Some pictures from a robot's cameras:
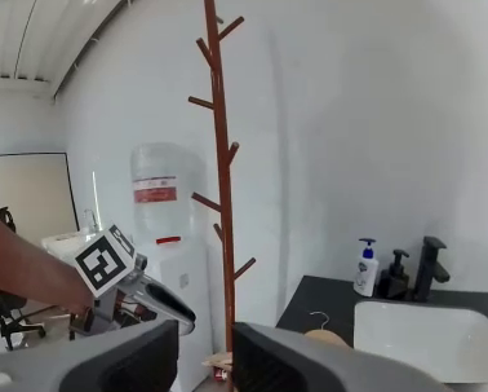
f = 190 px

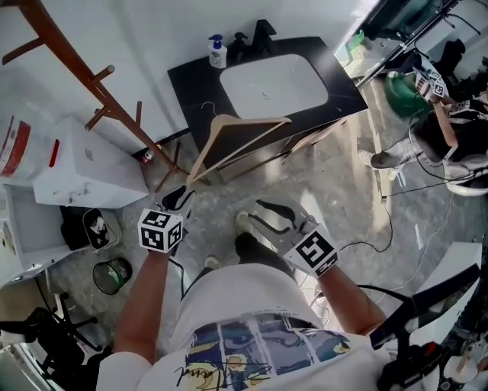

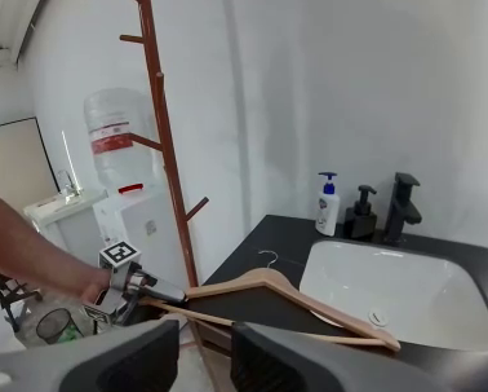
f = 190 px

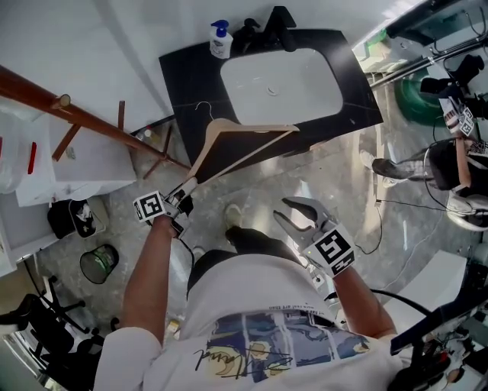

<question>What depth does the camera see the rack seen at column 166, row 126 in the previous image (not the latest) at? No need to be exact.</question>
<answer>Around 460 millimetres.</answer>
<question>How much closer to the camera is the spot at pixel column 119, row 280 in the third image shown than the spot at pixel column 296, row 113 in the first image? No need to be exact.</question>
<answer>420 millimetres.</answer>
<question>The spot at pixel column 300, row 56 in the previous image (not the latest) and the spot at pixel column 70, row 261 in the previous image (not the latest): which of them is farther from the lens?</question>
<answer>The spot at pixel column 300, row 56 in the previous image (not the latest).</answer>
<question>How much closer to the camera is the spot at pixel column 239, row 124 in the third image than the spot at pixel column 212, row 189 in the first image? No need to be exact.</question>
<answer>213 millimetres.</answer>
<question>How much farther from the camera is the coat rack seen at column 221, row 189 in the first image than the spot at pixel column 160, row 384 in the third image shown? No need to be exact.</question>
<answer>461 millimetres.</answer>
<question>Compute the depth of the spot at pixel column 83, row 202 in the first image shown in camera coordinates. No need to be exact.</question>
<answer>Around 1652 millimetres.</answer>
